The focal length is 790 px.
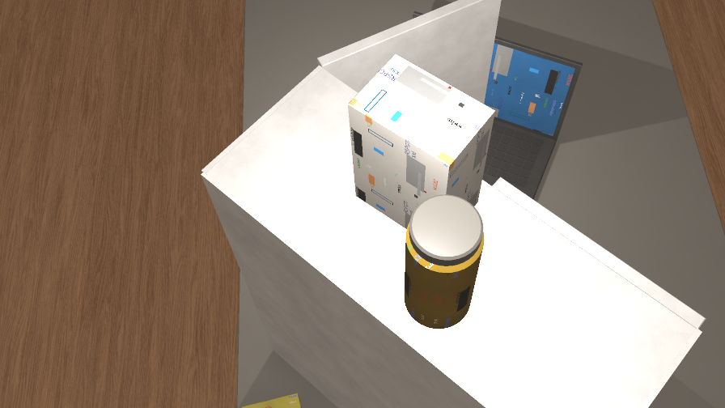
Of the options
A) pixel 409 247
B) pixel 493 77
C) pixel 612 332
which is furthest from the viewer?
pixel 493 77

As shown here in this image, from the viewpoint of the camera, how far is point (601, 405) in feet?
2.288

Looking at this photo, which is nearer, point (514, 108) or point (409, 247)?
point (409, 247)

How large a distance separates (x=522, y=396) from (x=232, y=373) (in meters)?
1.469

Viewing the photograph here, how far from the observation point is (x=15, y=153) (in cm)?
242.3

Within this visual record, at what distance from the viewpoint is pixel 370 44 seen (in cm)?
90.3

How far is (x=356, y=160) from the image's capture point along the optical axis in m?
0.742

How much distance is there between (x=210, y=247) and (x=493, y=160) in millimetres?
1041

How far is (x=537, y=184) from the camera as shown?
145.2 centimetres

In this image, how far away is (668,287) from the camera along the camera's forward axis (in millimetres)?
1359

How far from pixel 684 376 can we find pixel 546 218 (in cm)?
65.7

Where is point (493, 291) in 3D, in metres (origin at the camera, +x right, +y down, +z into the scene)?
(0.125, 0.083, 0.753)

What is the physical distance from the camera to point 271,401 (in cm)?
126.0

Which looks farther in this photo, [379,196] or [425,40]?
[425,40]

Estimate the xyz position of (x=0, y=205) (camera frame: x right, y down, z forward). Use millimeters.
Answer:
(-1068, 4, 2336)

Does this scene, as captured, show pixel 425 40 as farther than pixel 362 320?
Yes

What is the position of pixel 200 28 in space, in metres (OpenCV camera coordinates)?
(-0.540, -0.583, 2.638)

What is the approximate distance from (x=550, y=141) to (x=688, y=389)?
50.2cm

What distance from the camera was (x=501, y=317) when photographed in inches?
29.12

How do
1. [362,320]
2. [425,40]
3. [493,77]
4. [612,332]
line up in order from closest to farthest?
1. [612,332]
2. [362,320]
3. [425,40]
4. [493,77]

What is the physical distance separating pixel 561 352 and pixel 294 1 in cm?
118.4

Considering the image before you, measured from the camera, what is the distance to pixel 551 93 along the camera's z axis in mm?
1417

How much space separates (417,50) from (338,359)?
0.395 m
